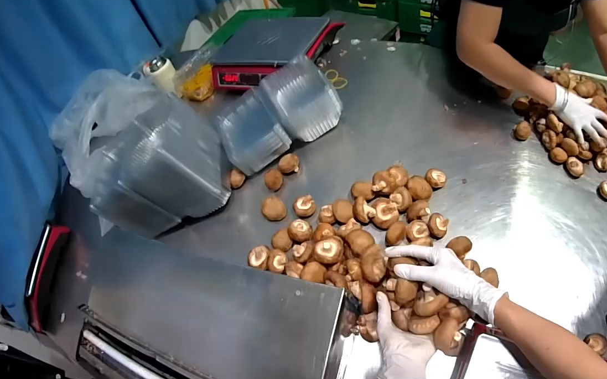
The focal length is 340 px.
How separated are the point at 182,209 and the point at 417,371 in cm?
55.8

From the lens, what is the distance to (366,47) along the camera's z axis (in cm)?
92.1

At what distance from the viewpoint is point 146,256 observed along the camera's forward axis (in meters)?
0.55

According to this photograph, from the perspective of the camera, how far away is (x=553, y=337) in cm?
27.9

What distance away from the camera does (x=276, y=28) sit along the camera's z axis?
91.7cm

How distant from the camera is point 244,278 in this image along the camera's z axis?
47.5cm

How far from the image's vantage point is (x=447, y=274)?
398 mm

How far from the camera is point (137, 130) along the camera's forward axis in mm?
709

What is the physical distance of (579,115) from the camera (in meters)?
0.53

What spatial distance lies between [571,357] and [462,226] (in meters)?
0.36

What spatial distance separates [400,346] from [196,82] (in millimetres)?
911

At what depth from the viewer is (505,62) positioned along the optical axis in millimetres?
581

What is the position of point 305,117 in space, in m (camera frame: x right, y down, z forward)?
(0.000, -0.156, 0.731)

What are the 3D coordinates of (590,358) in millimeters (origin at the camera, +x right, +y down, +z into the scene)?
(298, 178, 231)

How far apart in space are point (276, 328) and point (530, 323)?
0.32 meters

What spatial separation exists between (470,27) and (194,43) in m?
1.57

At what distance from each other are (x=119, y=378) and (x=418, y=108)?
0.83 metres

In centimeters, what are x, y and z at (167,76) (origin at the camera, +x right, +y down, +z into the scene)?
(-44.2, -35.7, 97.0)
